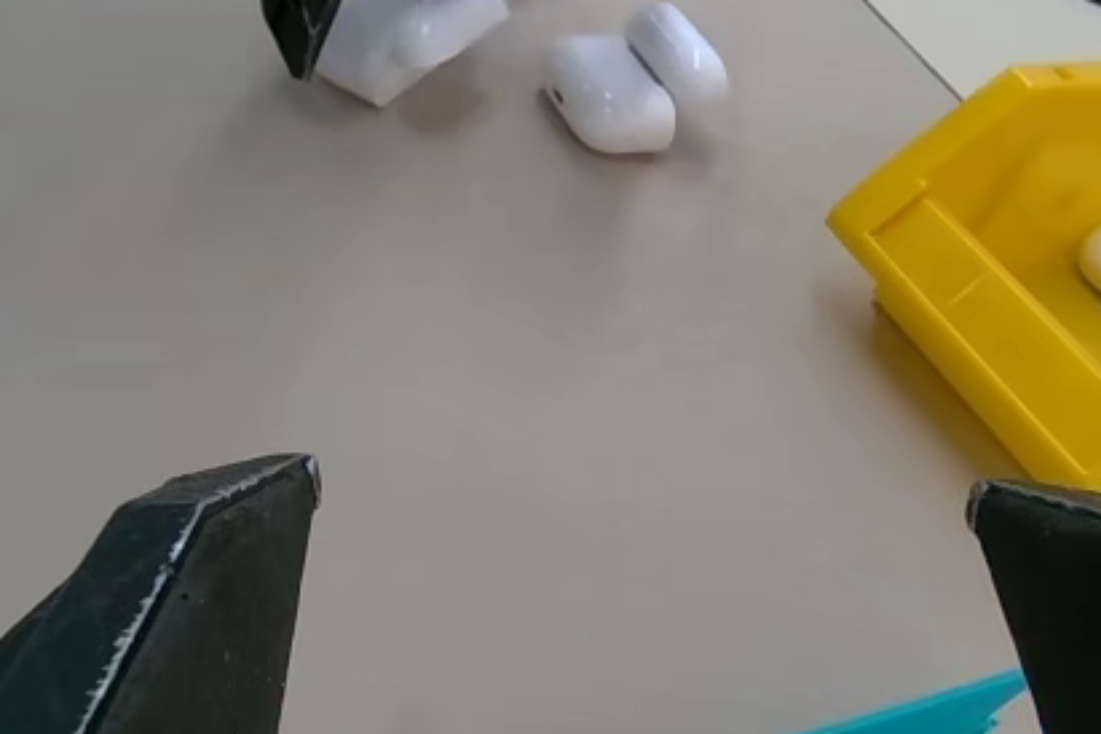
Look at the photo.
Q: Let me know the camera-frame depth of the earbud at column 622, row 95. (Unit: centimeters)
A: approximately 32.7 centimeters
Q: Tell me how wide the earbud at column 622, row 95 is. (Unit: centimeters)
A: approximately 5.2 centimeters
